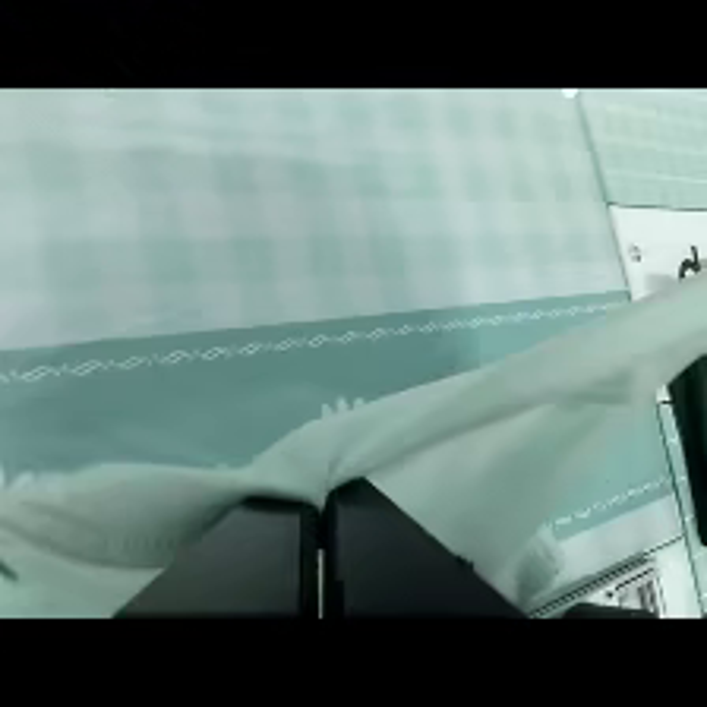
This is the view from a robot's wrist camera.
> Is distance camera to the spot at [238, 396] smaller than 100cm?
yes
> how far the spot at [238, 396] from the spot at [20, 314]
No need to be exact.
17cm
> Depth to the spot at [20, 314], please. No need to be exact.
51cm
